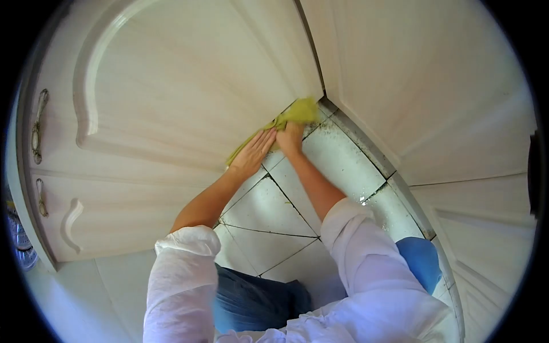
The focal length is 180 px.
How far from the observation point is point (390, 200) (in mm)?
484

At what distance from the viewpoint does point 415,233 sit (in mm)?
437

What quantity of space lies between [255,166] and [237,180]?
73 mm

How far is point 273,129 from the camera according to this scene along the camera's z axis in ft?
1.47

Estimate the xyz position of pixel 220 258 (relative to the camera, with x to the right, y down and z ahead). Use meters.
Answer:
(-0.245, 0.385, 0.716)

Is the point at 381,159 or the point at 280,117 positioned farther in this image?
the point at 381,159

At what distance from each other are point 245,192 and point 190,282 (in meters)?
0.52

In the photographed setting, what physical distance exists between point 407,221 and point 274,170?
0.52 metres

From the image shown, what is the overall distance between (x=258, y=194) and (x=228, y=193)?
297 mm

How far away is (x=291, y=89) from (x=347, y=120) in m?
0.26

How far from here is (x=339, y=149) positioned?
1.865ft

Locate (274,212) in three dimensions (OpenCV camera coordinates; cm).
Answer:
(0.2, 14.0, 64.1)

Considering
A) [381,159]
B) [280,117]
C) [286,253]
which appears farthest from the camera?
[286,253]

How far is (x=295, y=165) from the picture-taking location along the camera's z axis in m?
0.41

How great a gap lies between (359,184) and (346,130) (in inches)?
7.49

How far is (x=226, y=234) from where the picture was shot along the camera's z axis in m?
0.71

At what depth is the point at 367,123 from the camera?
1.201ft

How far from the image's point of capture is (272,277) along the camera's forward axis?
61.1 centimetres

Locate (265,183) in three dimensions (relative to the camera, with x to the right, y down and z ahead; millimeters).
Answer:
(-31, 32, 659)

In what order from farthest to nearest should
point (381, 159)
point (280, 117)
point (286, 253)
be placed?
point (286, 253)
point (381, 159)
point (280, 117)

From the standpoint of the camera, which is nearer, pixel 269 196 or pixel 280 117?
pixel 280 117

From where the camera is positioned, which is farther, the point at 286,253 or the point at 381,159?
the point at 286,253

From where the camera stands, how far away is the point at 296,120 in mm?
431
